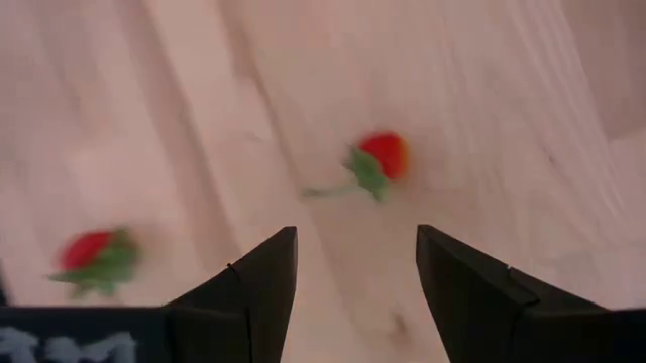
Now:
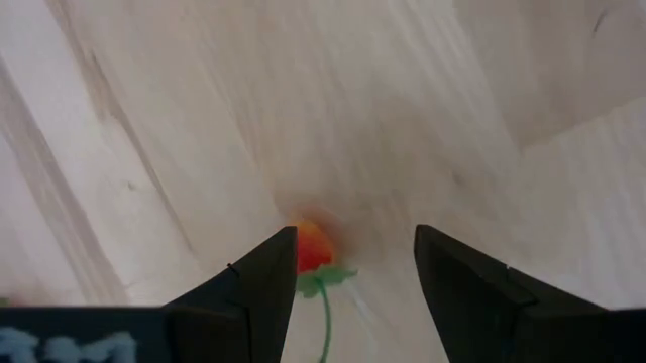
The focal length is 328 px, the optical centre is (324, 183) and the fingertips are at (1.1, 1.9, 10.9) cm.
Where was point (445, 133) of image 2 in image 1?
[545, 118]
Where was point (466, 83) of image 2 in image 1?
[568, 77]
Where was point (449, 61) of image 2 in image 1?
[556, 56]
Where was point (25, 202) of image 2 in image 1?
[153, 146]
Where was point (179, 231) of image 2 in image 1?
[293, 180]
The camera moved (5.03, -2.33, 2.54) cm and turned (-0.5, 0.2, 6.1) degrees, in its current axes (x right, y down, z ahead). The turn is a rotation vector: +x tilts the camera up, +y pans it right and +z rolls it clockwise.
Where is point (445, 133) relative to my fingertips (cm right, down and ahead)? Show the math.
Same point in image 1: (545, 118)
Lens distortion: small
Without the rotation = (545, 118) rotated by (0.5, -0.2, -6.1) degrees = (535, 92)
Parallax in x = 535 - 445 = 90 px
Pixels from centre = 535 - 324 = 211 px
Depth = (focal length × move right - pixels from centre × move ahead) / parallax = (328 × 5.03 - 211 × 2.54) / 90 = (1649.84 - 535.94) / 90 = 1113.9 / 90 = 12.4 cm
Right of the camera = (x - centre x) × depth / focal length = (445 - 324) × 12.4 / 328 = 4.6 cm
Down from the camera = (y - centre y) × depth / focal length = (133 - 183) × 12.4 / 328 = -1.9 cm
Offset = (right, down, depth) - fingertips = (4.6, -1.9, 12.4) - (1.1, 1.9, 10.9) = (3.5, -3.8, 1.5) cm
Between the fingers? no
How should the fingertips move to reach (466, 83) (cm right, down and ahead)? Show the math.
Same point in image 1: (568, 77)
Lens distortion: small
Without the rotation = (568, 77) rotated by (0.5, -0.2, -6.1) degrees = (554, 49)
Parallax in x = 554 - 466 = 88 px
Pixels from centre = 554 - 324 = 230 px
Depth = (focal length × move right - pixels from centre × move ahead) / parallax = (328 × 5.03 - 230 × 2.54) / 88 = (1649.84 - 584.2) / 88 = 1065.64 / 88 = 12.1 cm
Right of the camera = (x - centre x) × depth / focal length = (466 - 324) × 12.1 / 328 = 5.2 cm
Down from the camera = (y - centre y) × depth / focal length = (83 - 183) × 12.1 / 328 = -3.7 cm
Offset = (right, down, depth) - fingertips = (5.2, -3.7, 12.1) - (1.1, 1.9, 10.9) = (4.1, -5.6, 1.2) cm
Between the fingers? no
